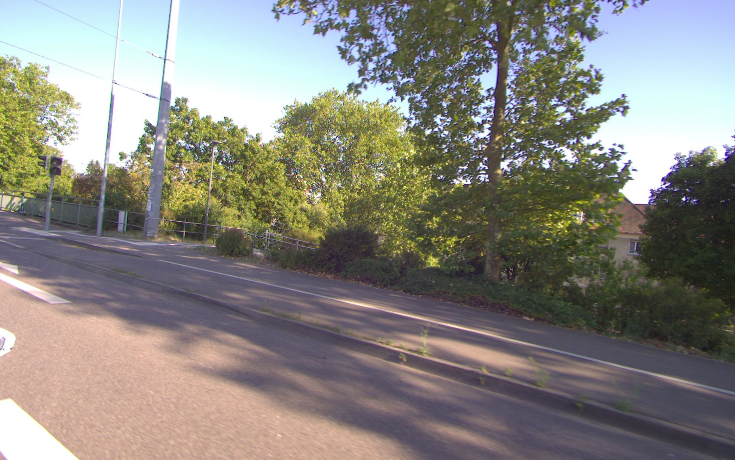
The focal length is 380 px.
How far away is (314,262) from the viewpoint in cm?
1115

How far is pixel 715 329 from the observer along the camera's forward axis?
706 cm

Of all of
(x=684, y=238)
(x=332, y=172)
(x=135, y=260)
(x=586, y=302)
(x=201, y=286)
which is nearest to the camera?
(x=201, y=286)

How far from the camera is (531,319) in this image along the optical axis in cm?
768

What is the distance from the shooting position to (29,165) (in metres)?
34.8

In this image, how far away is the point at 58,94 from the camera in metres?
36.7

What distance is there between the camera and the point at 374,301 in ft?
25.6

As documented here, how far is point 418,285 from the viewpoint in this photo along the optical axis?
9061 millimetres

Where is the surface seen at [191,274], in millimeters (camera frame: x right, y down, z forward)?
(-4143, 770, 8812)

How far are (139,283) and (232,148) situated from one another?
25.0 meters

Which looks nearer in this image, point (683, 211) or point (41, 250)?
point (41, 250)

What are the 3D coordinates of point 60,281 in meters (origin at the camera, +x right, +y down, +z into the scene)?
(-5.77, 0.75, 7.07)

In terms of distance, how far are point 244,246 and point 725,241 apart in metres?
35.2

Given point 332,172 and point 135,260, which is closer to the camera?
point 135,260

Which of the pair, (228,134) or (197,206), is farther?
(228,134)

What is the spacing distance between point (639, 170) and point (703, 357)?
376 cm

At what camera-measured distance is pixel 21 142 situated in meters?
35.3

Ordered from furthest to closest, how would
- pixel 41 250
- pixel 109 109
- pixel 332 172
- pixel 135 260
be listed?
pixel 332 172
pixel 109 109
pixel 41 250
pixel 135 260

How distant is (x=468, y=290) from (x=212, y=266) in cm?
679

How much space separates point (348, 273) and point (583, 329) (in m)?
5.66

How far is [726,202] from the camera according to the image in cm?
2846

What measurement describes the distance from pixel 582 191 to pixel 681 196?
26.9 meters

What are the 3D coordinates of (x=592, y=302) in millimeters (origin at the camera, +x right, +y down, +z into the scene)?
(4810, 1291, 8120)
